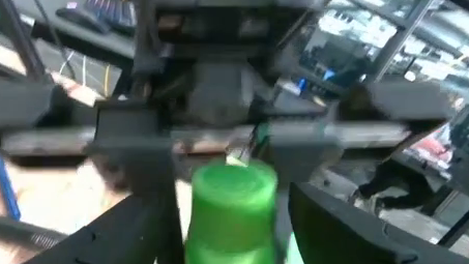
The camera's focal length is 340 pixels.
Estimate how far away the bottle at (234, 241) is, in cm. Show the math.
Actual span ≈ 2.3 cm
Opposite edges: (186, 241), (274, 242)
Span in pixels = √((274 - 186)² + (242 - 241)²) = 88 px
Depth = focal length × actual span / span in pixels = 340 × 2.3 / 88 = 8.9 cm
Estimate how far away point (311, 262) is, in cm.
9.0
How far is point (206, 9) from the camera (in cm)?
9.0
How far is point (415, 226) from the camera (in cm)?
329.8
